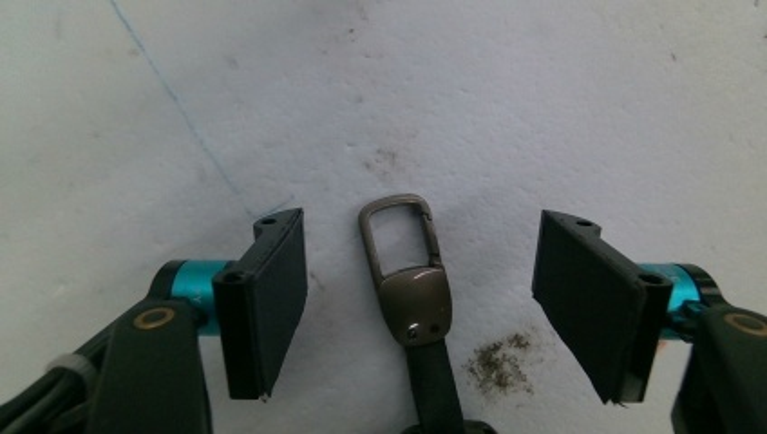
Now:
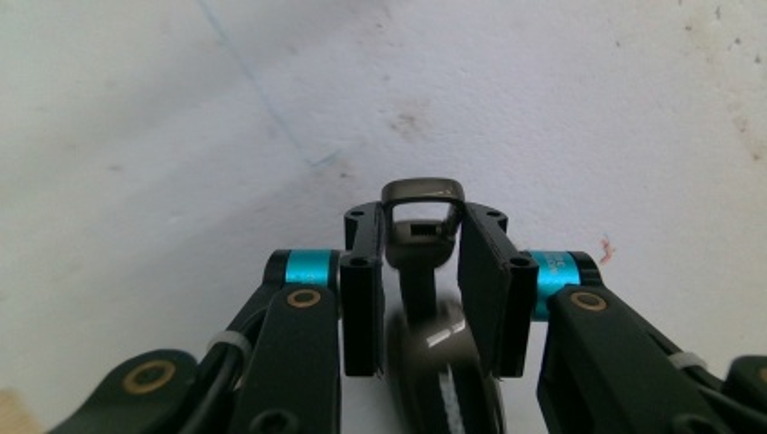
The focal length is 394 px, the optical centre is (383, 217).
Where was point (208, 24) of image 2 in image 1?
[119, 27]
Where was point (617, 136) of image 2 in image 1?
[674, 179]
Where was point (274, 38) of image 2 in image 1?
[207, 47]
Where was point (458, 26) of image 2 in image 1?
[458, 32]
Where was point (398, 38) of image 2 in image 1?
[377, 48]
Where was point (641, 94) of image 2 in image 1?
[705, 124]
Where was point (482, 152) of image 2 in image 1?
[489, 201]
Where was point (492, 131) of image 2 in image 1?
[504, 171]
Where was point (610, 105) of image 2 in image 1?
[663, 138]
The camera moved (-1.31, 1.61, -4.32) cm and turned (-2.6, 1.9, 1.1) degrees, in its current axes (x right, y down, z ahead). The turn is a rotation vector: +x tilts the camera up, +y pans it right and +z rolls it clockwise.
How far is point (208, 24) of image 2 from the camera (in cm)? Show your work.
Same point in image 1: (119, 27)
Lens distortion: small
Without the rotation = (119, 27) rotated by (2.6, -1.9, -1.1) degrees = (89, 5)
Disparity in x = 89 - 208 = -119 px
Pixels from centre = 89 - 383 = -294 px
Depth = (focal length * move right - pixels from centre * move ahead) / disparity = (394 * (-1.31) - (-294) * (-4.32)) / (-119) = (-516.14 - 1270.08) / (-119) = -1786.22 / (-119) = 15.0 cm
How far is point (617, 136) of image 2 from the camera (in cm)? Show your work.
Same point in image 1: (674, 179)
Lens distortion: small
Without the rotation = (674, 179) rotated by (2.6, -1.9, -1.1) degrees = (655, 157)
Disparity in x = 655 - 617 = 38 px
Pixels from centre = 655 - 383 = 272 px
Depth = (focal length * move right - pixels from centre * move ahead) / disparity = (394 * (-1.31) - 272 * (-4.32)) / 38 = (-516.14 - (-1175.04)) / 38 = 658.9 / 38 = 17.3 cm
